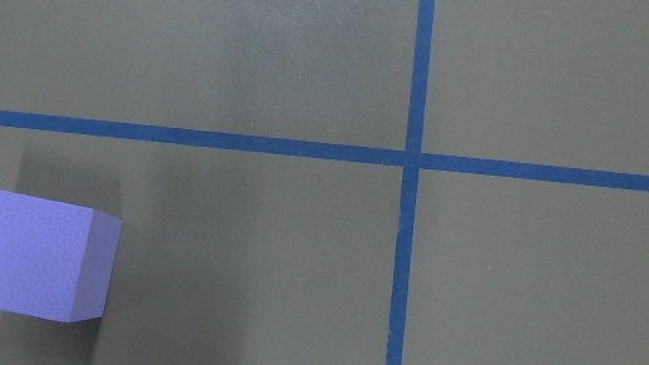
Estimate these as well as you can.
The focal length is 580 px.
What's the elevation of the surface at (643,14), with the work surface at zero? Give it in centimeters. Its height is 0.0 centimeters.
